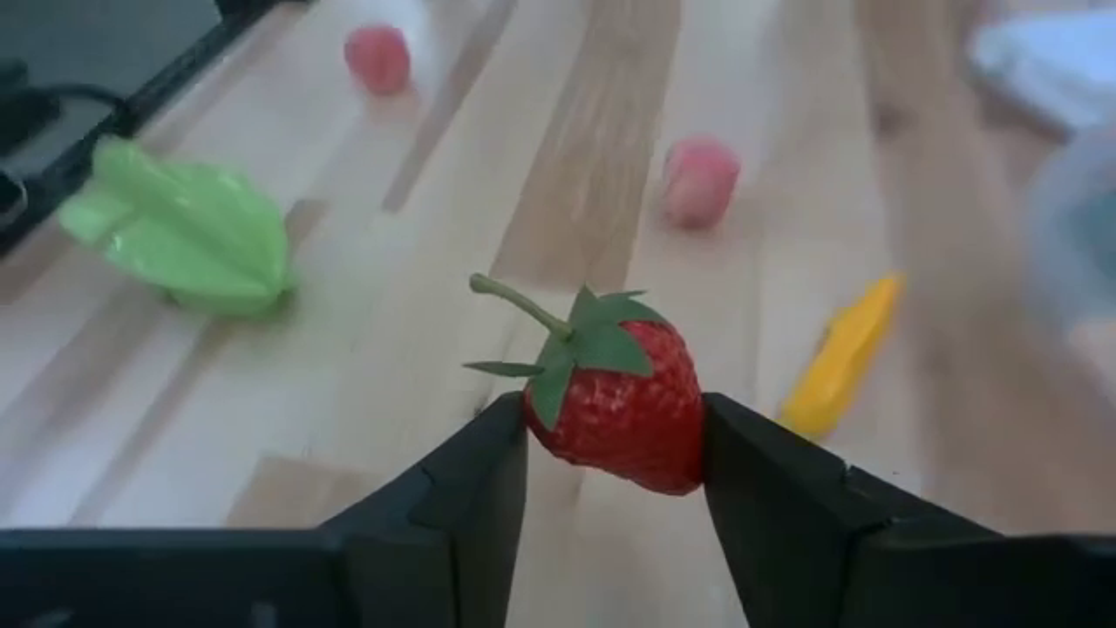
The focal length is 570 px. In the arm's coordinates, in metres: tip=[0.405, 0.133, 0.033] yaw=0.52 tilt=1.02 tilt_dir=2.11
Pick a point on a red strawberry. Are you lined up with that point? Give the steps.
Red strawberry: pixel (614, 400)
Spot straight below the gripper: (613, 417)
Error right in the picture ≈ -0.001 m
Error up in the picture ≈ -0.006 m (as if seen from straight overhead; perspective puts the point's pixel above the landing spot)
Picture right, in the arm's axes = (cos(yaw), sin(yaw)) = (cos(0.52), sin(0.52)) = (0.868, 0.497)
Picture up, in the arm's axes = (-sin(yaw), cos(yaw)) = (-0.497, 0.868)
Move = error right × picture right + error up × picture up = -0.001 × (0.868, 0.497) + (-0.006) × (-0.497, 0.868) = (0.002, -0.006) m
Goal = tip + move = (0.405, 0.133) + (0.002, -0.006) = (0.407, 0.127) m
Length of the move = √(0.002² + (-0.006)²) = 0.006 m
Lined up (within 0.02 m)? 0.006 < 0.02, so yes
